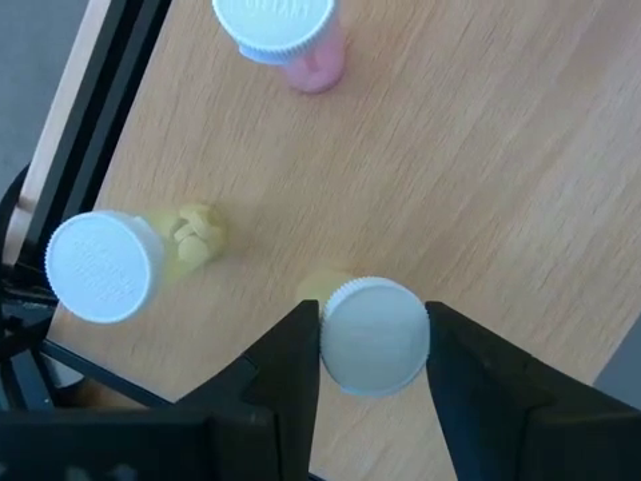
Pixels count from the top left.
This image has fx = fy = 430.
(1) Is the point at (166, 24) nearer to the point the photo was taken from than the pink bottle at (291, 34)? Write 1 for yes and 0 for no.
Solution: 0
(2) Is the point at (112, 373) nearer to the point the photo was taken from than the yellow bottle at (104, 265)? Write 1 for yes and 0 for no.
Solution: 0
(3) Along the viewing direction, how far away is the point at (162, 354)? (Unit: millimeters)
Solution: roughly 173 millimeters
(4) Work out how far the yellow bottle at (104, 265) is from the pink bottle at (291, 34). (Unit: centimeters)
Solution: roughly 6.6 centimeters
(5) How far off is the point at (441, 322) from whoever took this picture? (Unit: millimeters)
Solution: roughly 90 millimeters
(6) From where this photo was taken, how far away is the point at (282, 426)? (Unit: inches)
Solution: roughly 2.5 inches
